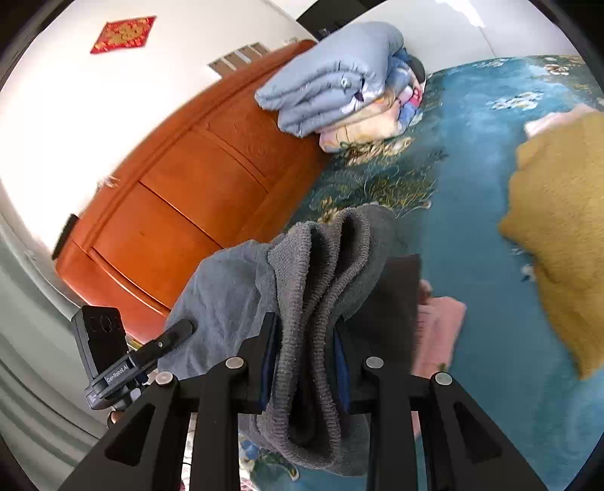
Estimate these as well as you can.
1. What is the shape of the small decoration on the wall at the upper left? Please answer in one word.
Rectangular
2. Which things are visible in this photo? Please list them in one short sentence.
The photo shows a black gripper holding a grey cloth, a bed with a wooden headboard, folded bedding, a mustard-coloured cloth, a pink cloth, a pale curtain and a red wall decoration.
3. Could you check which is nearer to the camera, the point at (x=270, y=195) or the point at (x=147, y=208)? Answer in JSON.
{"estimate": "point at (x=147, y=208)"}
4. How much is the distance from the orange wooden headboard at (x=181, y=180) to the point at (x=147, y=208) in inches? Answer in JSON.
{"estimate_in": 5.6}
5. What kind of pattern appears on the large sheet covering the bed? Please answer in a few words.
A floral pattern
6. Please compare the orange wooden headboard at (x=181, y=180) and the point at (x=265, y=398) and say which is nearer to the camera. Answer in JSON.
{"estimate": "point at (x=265, y=398)"}
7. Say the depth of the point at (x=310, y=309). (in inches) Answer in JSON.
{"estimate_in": 4.3}
